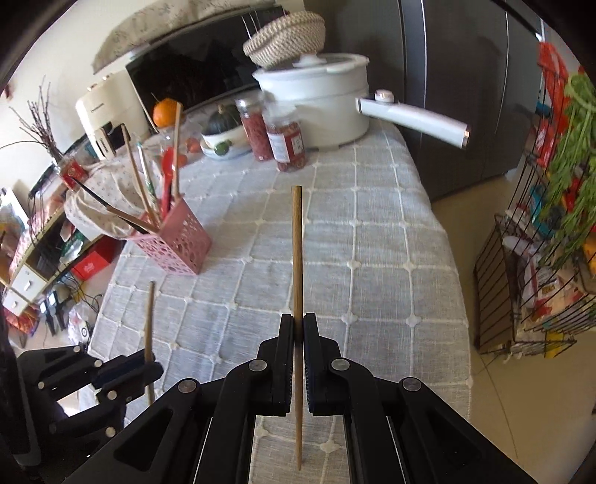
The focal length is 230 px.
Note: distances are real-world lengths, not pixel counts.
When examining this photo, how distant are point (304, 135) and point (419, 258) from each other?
30.7 centimetres

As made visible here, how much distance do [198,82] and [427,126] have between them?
1.876 ft

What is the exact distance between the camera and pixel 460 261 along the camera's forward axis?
56.1cm

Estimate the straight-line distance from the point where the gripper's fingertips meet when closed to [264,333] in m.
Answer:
0.137

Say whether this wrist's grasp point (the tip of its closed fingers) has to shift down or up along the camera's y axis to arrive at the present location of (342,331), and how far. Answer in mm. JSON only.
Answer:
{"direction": "down", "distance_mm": 38}

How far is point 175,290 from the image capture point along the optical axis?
309mm

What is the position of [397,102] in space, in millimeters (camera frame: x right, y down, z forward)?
(171, -280, 305)

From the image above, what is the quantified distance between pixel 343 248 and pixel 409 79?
1.478ft

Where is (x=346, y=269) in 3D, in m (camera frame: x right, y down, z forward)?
(0.058, 0.009, 0.277)

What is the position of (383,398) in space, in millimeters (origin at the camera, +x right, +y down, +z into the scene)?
(29, 47, 65)

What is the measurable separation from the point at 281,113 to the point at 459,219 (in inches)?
26.31

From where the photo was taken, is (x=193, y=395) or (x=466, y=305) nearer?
(x=193, y=395)

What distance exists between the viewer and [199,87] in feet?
1.469

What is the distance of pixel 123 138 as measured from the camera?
0.485 metres

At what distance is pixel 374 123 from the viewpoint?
0.454 metres

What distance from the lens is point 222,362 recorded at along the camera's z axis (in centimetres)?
23.9

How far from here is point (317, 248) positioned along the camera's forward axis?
11.93 inches

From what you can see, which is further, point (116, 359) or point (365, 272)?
point (365, 272)

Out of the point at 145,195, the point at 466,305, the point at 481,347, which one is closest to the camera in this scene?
the point at 145,195

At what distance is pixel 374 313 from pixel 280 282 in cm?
12.0

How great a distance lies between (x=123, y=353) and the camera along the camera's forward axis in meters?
0.261

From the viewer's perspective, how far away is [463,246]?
584mm

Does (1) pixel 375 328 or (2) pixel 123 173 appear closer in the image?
(1) pixel 375 328

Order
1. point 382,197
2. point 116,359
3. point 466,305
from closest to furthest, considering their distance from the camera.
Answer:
point 116,359, point 382,197, point 466,305

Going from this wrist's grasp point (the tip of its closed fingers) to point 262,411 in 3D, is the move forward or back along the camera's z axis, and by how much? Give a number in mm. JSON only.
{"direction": "back", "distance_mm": 65}

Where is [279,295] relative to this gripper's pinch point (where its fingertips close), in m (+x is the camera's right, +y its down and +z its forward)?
(-0.025, 0.003, 0.147)

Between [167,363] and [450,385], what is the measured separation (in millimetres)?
336
